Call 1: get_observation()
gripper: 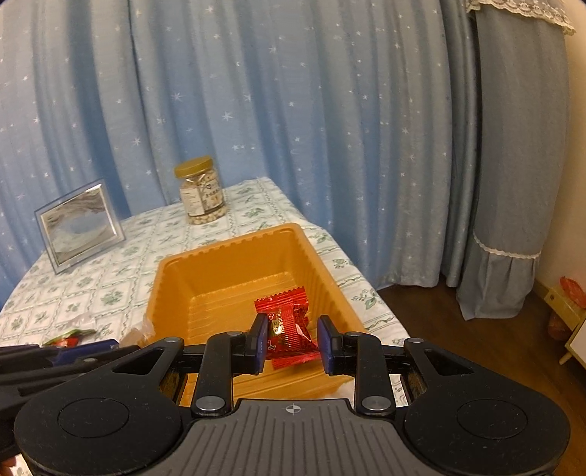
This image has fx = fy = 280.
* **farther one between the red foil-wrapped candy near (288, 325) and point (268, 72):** Point (268, 72).
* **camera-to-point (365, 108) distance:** 36 in.
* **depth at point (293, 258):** 16 in.
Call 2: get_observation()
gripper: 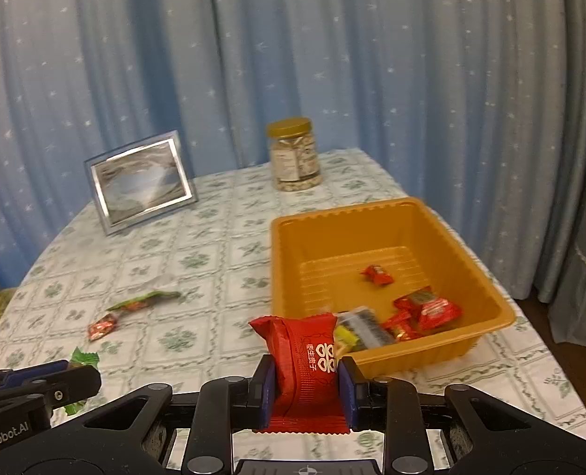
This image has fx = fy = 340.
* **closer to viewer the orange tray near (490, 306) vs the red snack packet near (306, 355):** The red snack packet.
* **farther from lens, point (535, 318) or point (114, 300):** Point (535, 318).
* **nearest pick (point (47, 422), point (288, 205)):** Point (47, 422).
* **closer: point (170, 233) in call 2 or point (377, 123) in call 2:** Point (170, 233) in call 2.
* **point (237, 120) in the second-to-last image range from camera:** 32 in.
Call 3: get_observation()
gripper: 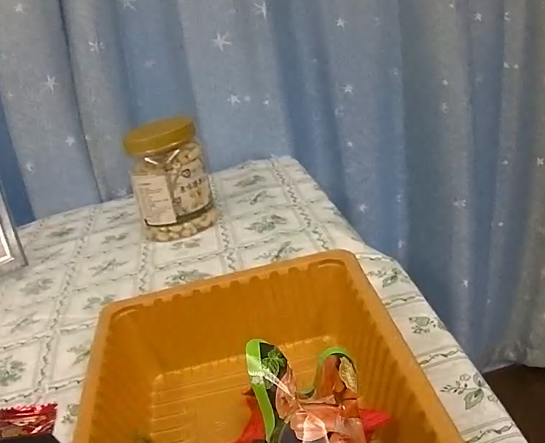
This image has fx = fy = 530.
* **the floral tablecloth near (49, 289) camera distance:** 25 in.
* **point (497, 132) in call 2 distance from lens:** 41 in.
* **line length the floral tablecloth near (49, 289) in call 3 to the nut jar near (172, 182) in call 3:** 8 in.
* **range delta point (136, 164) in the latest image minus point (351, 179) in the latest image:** -16 in.
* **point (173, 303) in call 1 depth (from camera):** 14 in.
